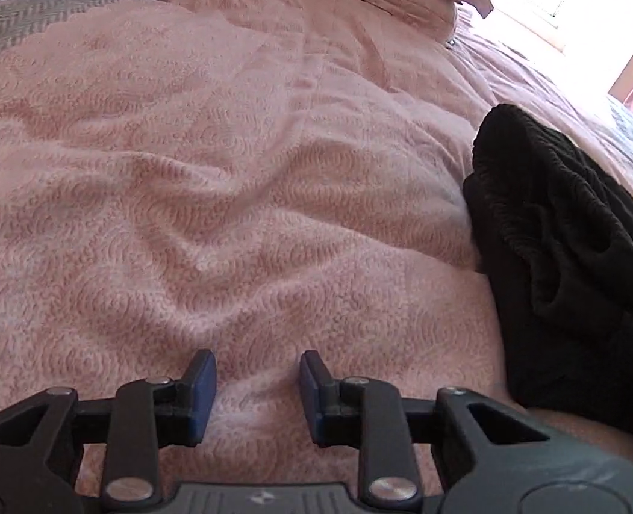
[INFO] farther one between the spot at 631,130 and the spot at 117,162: the spot at 631,130
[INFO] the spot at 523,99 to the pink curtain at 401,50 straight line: no pink curtain in this image
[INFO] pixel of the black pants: 576,256
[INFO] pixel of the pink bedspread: 155,183
